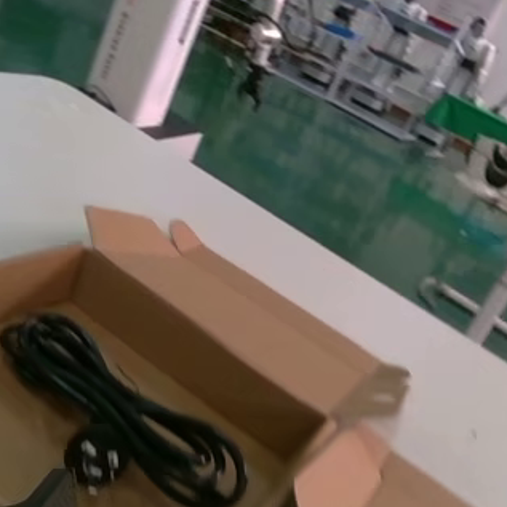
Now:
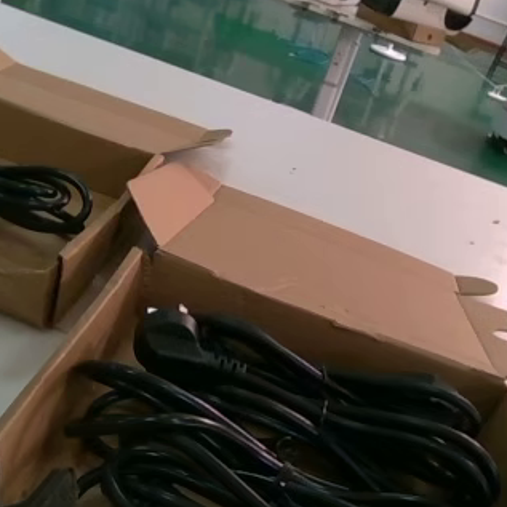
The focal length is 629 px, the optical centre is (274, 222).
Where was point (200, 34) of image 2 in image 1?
[373, 191]
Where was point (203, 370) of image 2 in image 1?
out of view
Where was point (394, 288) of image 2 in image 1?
out of view
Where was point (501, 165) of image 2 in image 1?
out of view
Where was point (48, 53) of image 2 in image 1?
[235, 235]
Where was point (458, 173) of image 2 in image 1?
out of view
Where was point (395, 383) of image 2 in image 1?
out of view
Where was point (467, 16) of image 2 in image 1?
out of view
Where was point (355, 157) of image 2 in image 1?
out of view
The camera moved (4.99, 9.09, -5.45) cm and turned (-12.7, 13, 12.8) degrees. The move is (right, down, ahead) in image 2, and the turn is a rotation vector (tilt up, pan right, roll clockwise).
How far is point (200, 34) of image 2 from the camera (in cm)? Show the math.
Match in image 1: (373, 191)
Lens distortion: small
With the camera's turn undone = (373, 191) rotated by (12.7, -13, -12.8) degrees = (205, 43)
Parallax in y = 43 - 34 = 9 px, too small to triangulate
Depth ≈ 382.1 cm
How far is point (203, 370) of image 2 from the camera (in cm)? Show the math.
Match in image 1: out of view, so can't triangulate
Depth ≈ 31.9 cm
